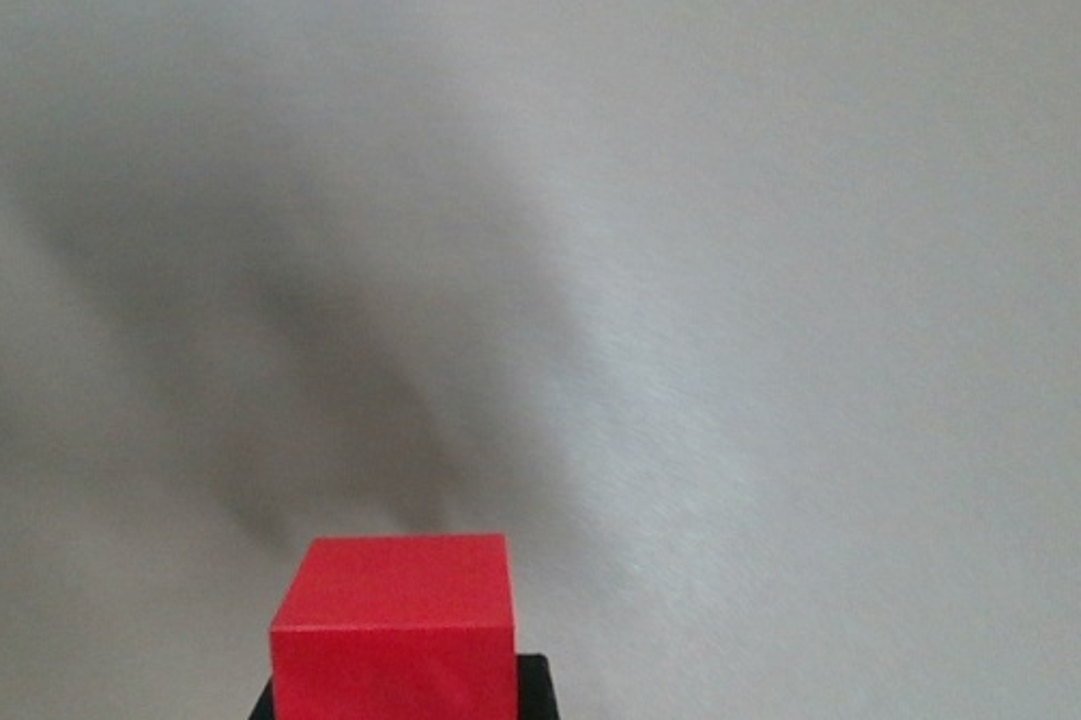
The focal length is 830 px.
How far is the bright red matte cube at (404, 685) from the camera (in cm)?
12.6
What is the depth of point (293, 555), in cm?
22.0
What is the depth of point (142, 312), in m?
0.213
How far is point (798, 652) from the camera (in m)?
0.221
